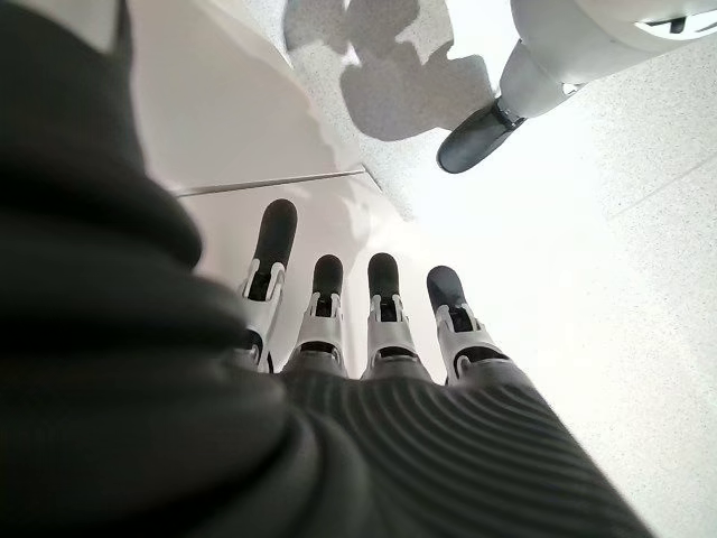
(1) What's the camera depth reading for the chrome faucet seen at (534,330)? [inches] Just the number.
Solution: not in the image
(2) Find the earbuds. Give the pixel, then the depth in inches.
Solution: not found
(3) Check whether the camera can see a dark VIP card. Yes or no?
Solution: no
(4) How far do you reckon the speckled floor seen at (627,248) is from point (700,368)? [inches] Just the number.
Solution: 9.4
